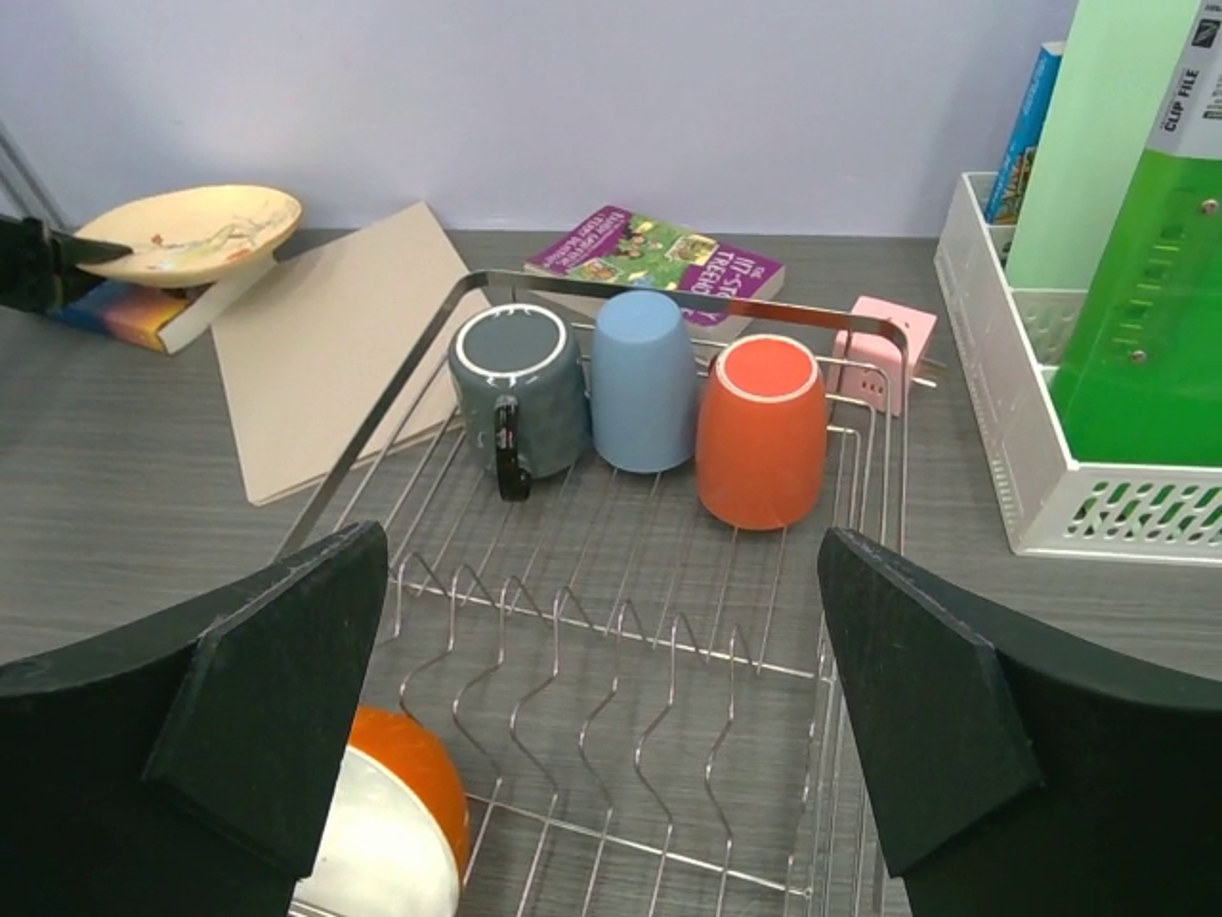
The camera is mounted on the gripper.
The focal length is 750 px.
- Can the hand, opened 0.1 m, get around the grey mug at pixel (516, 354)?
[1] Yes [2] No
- 1
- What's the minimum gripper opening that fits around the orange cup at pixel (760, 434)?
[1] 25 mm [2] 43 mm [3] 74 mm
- 3
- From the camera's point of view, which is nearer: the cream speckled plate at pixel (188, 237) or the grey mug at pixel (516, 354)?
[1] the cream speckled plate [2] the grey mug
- 2
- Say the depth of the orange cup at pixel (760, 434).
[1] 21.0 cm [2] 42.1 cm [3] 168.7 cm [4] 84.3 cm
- 2
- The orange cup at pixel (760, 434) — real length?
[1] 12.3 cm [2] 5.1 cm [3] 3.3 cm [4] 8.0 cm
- 1
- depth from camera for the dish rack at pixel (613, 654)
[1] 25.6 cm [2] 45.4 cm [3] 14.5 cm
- 2
